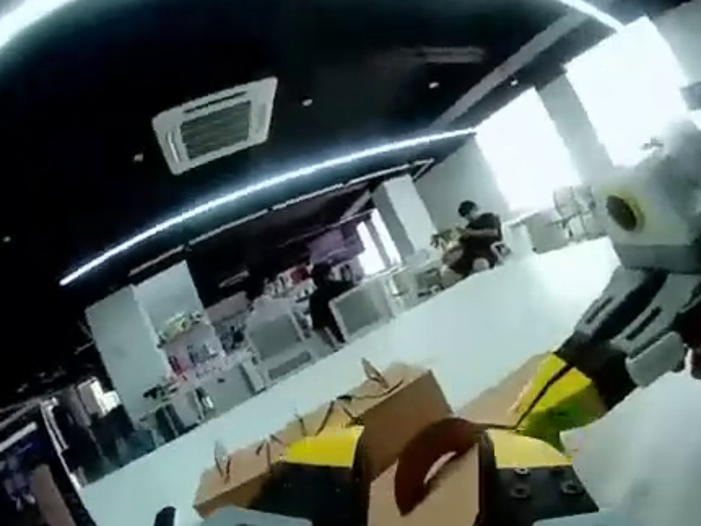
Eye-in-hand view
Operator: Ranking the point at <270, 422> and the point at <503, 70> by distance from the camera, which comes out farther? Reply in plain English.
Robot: The farther one is the point at <503, 70>.
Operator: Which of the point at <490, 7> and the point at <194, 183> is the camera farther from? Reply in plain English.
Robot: The point at <194, 183>.
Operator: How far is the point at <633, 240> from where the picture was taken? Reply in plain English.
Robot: About 15 centimetres from the camera.
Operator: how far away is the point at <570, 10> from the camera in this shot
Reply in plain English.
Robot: 245 centimetres, roughly.
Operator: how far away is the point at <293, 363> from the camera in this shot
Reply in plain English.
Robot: 277 centimetres, roughly.
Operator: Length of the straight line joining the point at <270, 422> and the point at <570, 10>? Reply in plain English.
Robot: I get 442 centimetres.
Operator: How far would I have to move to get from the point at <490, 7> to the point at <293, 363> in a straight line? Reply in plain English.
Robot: Close to 367 centimetres.
